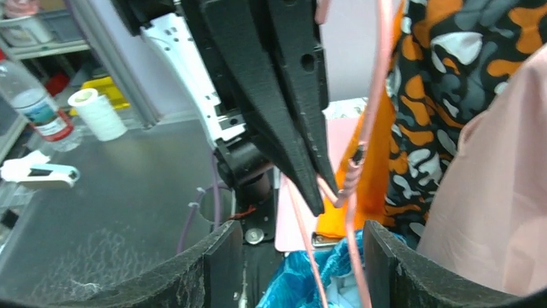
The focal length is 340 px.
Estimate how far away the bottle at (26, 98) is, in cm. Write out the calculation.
Real size ≈ 6.7 cm
Edge pixels: (16, 109), (41, 85)
Apparent size = √((41 - 16)² + (109 - 85)²) = 35 px
Depth = focal length · real size / apparent size = 340 · 6.7 / 35 = 65.1 cm
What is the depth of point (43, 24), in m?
1.888
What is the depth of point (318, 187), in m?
0.192
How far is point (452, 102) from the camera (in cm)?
34.3
